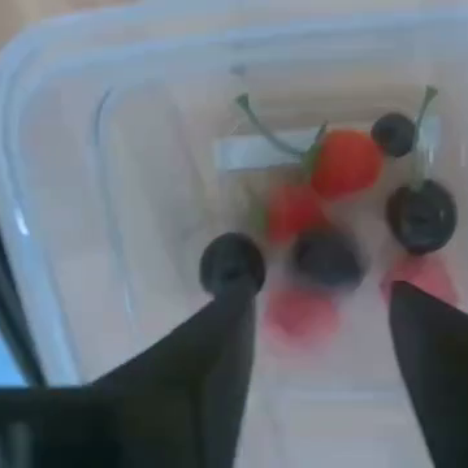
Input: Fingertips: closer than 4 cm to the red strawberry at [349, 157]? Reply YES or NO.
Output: NO
